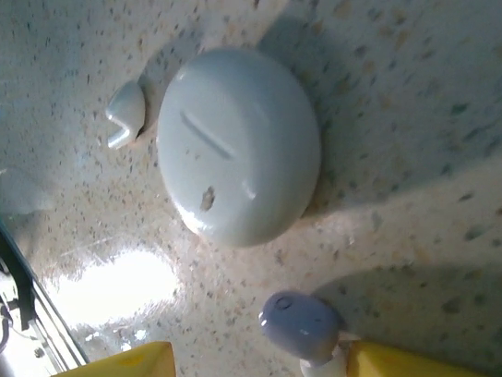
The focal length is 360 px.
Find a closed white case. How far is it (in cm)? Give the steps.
Position in the image: (237, 143)
Edges: (239, 48), (239, 247)
Size in the image = 247 − 48 = 199 px
Real size ≈ 4.6 cm
Depth = focal length × real size / size in the image = 360 × 4.6 / 199 = 8.3 cm
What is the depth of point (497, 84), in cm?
6.1
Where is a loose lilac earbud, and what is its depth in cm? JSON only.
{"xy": [298, 325], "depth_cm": 9.0}
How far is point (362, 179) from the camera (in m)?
0.082
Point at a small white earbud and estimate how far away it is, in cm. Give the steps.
Position in the image: (125, 113)
Edges: (125, 84), (125, 145)
Size in the image = 145 − 84 = 61 px
Real size ≈ 2.4 cm
Depth = focal length × real size / size in the image = 360 × 2.4 / 61 = 14.2 cm
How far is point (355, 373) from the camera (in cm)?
8.6
